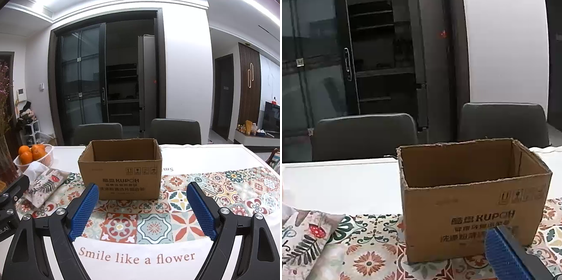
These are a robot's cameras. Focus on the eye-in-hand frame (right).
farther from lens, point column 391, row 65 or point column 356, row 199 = point column 391, row 65
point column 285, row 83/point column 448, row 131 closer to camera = point column 285, row 83
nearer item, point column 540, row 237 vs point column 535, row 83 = point column 540, row 237
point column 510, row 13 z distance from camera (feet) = 5
